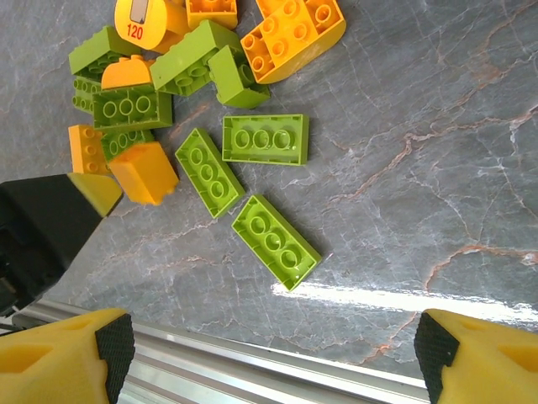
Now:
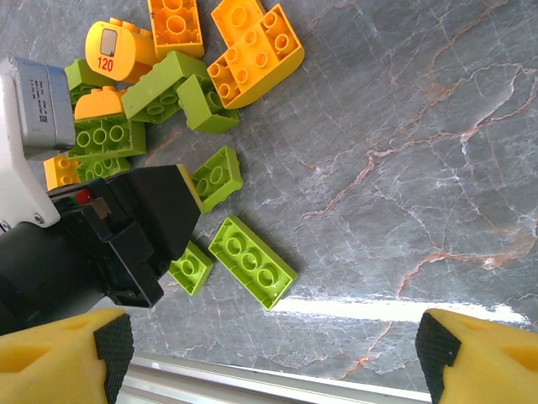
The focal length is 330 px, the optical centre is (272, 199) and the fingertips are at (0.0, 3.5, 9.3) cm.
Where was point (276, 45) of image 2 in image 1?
[317, 17]
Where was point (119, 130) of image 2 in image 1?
[146, 100]
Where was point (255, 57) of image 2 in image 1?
[294, 29]
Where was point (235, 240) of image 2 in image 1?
[259, 219]
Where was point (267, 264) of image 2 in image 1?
[291, 245]
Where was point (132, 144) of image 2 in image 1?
[159, 115]
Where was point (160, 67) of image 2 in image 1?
[192, 37]
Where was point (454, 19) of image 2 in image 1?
out of view
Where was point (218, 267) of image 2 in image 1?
[240, 245]
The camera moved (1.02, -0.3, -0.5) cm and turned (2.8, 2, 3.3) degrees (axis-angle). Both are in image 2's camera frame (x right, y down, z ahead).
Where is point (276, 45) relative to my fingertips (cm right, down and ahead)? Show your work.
Same point in image 1: (317, 17)
Lens distortion: small
With the camera's turn undone = (317, 17) rotated by (-2.8, -2, -3.3) degrees = (295, 36)
Disparity in x = 295 - 276 = 19 px
Pixels from centre = 295 - 272 = 23 px
Depth = (focal length * move right - pixels from centre * move ahead) / disparity = (330 * 1.02 - 23 * (-0.5)) / 19 = (336.6 - (-11.5)) / 19 = 348.1 / 19 = 18.3 cm
Right of the camera = (x - centre x) * depth / focal length = (276 - 272) * 18.3 / 330 = 0.2 cm
Down from the camera = (y - centre y) * depth / focal length = (45 - 199) * 18.3 / 330 = -8.5 cm
Offset = (right, down, depth) - fingertips = (0.2, -8.5, 18.3) - (0.0, 3.5, 9.3) = (0.2, -12.0, 9.0) cm
Between the fingers? no
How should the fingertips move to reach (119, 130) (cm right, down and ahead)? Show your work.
Same point in image 1: (146, 100)
Lens distortion: small
With the camera's turn undone = (146, 100) rotated by (-2.8, -2, -3.3) degrees = (129, 124)
Disparity in x = 129 - 119 = 10 px
Pixels from centre = 129 - 272 = -143 px
Depth = (focal length * move right - pixels from centre * move ahead) / disparity = (330 * 1.02 - (-143) * (-0.5)) / 10 = (336.6 - 71.5) / 10 = 265.1 / 10 = 26.5 cm
Right of the camera = (x - centre x) * depth / focal length = (119 - 272) * 26.5 / 330 = -12.3 cm
Down from the camera = (y - centre y) * depth / focal length = (130 - 199) * 26.5 / 330 = -5.5 cm
Offset = (right, down, depth) - fingertips = (-12.3, -5.5, 26.5) - (0.0, 3.5, 9.3) = (-12.3, -9.0, 17.2) cm
Between the fingers? no
